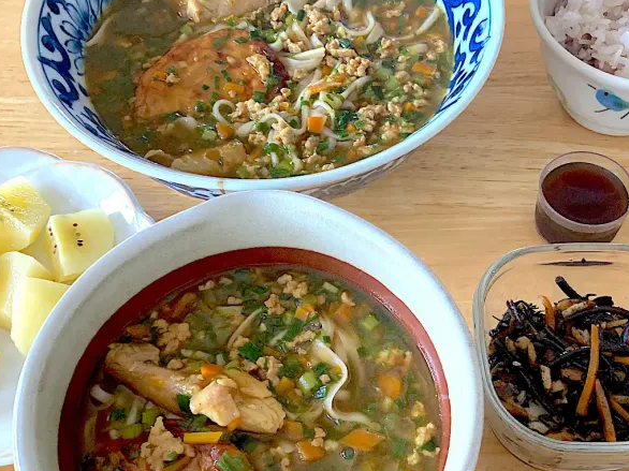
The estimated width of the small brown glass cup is 1.9 inches.
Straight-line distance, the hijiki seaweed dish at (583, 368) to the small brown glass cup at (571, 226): 2.8 inches.
